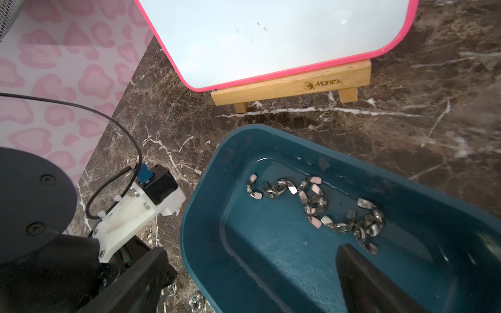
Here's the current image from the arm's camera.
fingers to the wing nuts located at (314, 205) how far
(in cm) 12.7 cm
